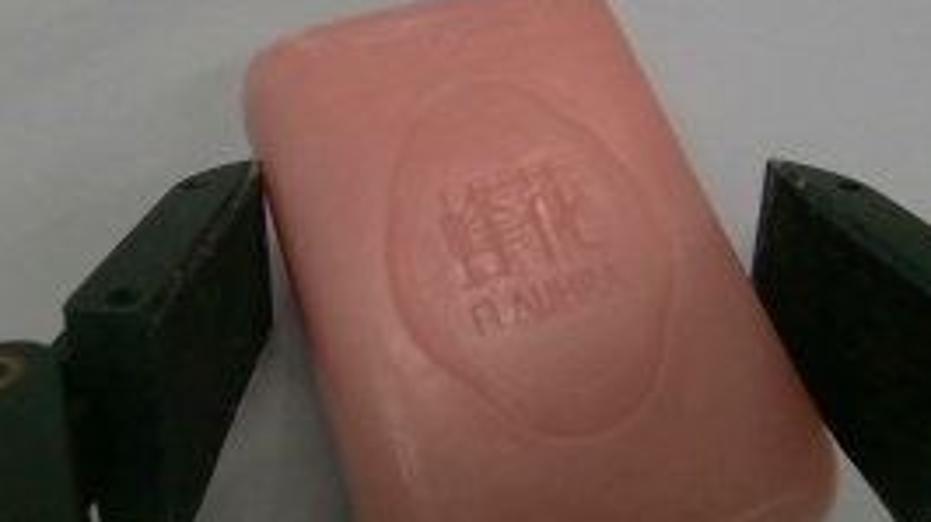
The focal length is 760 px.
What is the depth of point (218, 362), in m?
0.078
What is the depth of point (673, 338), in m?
0.086
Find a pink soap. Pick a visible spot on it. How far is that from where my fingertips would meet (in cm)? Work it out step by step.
Where the fingertips would meet: at (495, 219), depth ≈ 11.4 cm
Pink soap: at (575, 429), depth ≈ 8.1 cm
Forward = object depth − fingertip depth = 8.1 − 11.4 = -3.3 cm
Right of the fingertips ≈ 0.6 cm
Down from the fingertips ≈ 2.0 cm
Distance = √(forward² + right² + down²) = √((-3.3)² + 0.6² + 2.0²) = 3.9 cm
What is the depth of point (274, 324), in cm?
10.2
